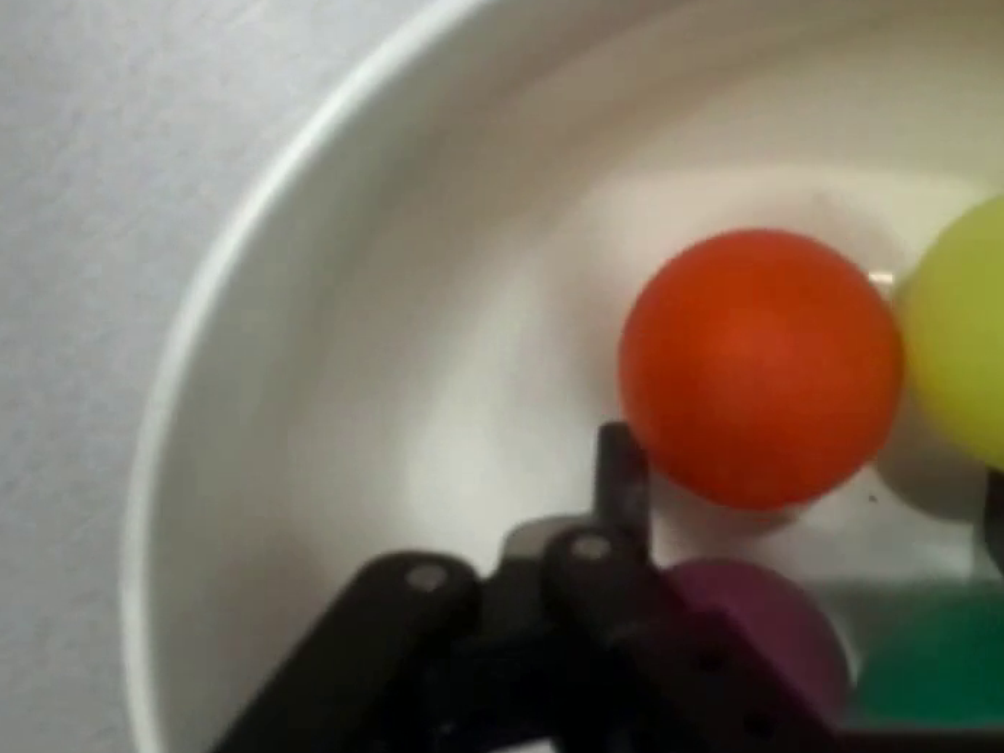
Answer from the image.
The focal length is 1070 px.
breadth of the red-orange ball @ (x=759, y=339) = 4.0 cm
lens-to-white bowl distance = 15.9 cm
viewer distance to the red-orange ball @ (x=759, y=339) = 14.3 cm
